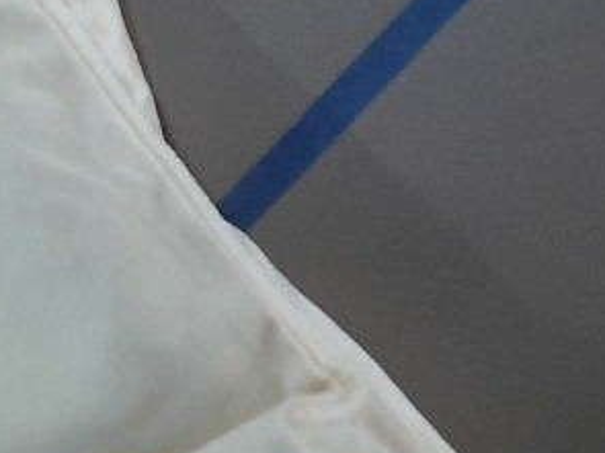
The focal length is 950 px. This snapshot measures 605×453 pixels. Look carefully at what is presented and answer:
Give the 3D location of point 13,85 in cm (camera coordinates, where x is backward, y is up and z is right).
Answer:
(-21.8, 3.1, -6.3)

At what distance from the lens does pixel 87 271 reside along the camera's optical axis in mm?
205

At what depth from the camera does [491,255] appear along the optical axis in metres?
0.192

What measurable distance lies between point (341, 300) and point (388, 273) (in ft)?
0.038

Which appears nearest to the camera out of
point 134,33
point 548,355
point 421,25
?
point 548,355

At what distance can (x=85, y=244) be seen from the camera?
0.206 meters

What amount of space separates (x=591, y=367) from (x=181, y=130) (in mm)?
106

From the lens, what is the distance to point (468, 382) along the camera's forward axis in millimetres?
190

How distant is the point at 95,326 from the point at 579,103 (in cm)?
10.9

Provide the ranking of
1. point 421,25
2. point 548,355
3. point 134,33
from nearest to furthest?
point 548,355, point 421,25, point 134,33

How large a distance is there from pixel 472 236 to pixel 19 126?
0.102m

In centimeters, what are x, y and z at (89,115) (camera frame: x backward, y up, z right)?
(-20.7, 2.3, -4.4)

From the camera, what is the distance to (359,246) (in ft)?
0.666

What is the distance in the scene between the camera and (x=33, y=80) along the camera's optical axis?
21.5cm

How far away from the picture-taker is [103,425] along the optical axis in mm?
201

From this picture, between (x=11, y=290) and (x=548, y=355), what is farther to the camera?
(x=11, y=290)

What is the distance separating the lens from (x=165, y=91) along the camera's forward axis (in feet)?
0.744

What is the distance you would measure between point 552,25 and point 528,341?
0.067 metres

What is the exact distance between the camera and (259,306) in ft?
0.628

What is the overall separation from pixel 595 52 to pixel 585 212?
0.034 metres

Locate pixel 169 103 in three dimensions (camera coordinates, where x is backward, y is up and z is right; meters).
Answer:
(-0.226, 0.029, -0.031)

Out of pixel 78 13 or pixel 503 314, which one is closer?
pixel 503 314

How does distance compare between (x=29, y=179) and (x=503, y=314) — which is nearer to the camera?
(x=503, y=314)
